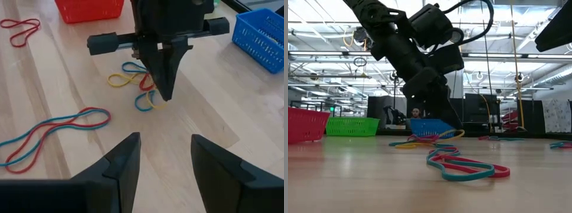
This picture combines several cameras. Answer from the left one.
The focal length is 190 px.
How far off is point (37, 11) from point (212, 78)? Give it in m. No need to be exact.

Roughly 0.40 m.

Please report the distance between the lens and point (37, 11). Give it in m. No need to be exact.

0.43 m or so.

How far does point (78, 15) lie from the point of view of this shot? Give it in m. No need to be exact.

I'd estimate 0.41 m.

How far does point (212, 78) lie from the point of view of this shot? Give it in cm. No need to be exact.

Maybe 36 cm.

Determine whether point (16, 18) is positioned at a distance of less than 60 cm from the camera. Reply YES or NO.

YES

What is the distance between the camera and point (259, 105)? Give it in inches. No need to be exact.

13 in from the camera.

